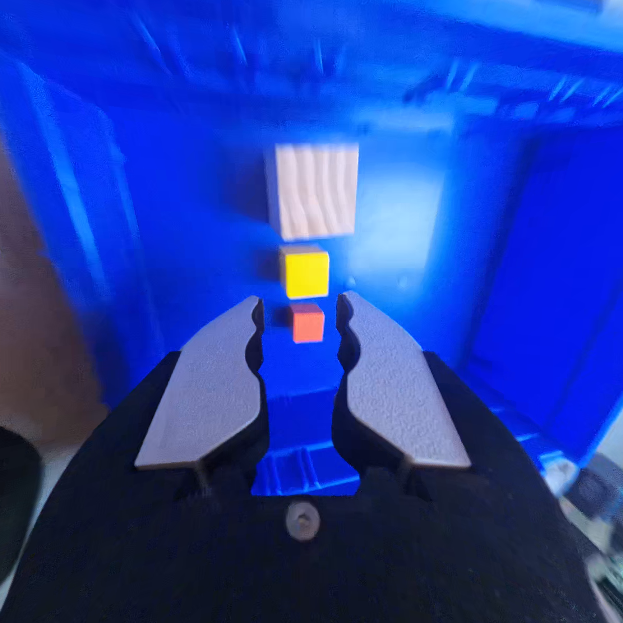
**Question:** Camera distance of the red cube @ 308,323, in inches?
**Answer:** 7.5 inches

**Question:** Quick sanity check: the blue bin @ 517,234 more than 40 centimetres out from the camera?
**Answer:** Nope

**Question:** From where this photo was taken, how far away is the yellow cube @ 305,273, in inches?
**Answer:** 6.6 inches

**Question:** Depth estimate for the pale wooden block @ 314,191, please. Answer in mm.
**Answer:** 138 millimetres

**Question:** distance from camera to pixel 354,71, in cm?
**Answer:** 10.1 centimetres

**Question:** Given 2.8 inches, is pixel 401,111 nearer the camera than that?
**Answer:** Nope

